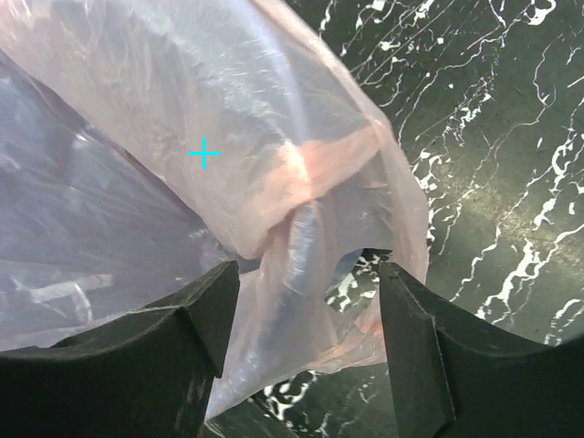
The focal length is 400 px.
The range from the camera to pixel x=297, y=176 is 6 inches.
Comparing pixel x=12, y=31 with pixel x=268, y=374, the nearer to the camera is pixel x=268, y=374.
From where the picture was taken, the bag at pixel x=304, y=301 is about 7 inches away.
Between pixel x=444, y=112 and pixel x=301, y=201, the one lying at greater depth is pixel x=444, y=112.
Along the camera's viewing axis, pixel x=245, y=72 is 6 inches out.
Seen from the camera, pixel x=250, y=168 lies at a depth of 7 inches.
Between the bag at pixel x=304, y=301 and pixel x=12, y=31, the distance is 9 inches.
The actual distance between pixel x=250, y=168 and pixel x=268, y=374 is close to 4 inches.
